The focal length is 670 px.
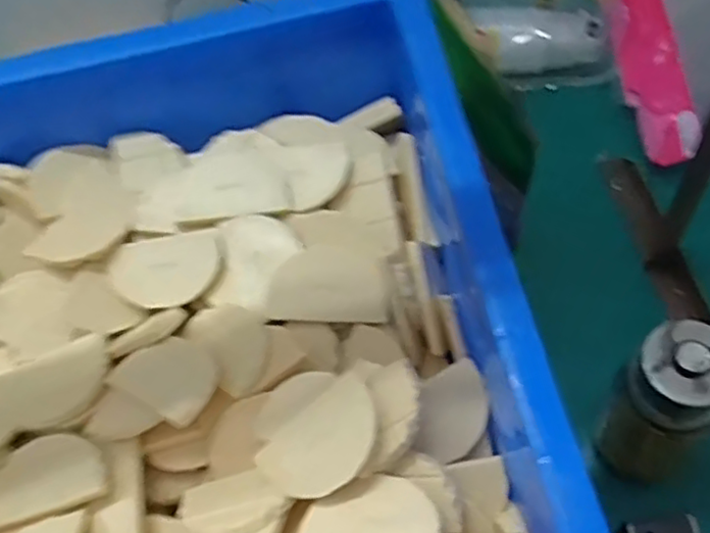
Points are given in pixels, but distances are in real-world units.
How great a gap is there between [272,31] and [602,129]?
39.0 cm

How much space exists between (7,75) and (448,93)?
284 millimetres

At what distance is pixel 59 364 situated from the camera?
0.404 metres

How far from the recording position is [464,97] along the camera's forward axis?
488mm

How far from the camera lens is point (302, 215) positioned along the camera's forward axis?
42.1 centimetres

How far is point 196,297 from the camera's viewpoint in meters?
0.421

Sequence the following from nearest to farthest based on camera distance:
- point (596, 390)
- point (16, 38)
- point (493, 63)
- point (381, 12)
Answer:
point (381, 12) → point (596, 390) → point (493, 63) → point (16, 38)

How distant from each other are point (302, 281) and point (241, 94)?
177 mm

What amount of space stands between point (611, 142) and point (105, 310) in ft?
1.712

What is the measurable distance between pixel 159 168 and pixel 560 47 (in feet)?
1.530

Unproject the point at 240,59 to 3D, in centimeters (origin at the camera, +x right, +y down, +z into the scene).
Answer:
(-7.4, -13.6, 49.2)

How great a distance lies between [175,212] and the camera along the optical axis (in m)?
0.433

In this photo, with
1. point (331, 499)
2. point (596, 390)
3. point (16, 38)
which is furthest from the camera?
point (16, 38)

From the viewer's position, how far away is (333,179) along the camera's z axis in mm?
430

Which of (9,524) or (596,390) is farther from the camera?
(596,390)

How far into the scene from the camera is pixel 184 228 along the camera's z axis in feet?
1.409

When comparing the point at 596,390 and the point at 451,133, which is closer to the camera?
the point at 451,133

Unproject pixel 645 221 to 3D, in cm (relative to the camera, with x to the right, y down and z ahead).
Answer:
(29.2, -4.6, 65.4)

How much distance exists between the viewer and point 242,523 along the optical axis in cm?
33.0

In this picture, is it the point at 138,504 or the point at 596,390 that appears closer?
the point at 138,504

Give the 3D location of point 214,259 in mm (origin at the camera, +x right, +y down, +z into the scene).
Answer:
(-81, -2, 423)

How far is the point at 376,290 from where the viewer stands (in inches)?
15.44

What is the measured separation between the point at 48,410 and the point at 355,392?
0.606 ft
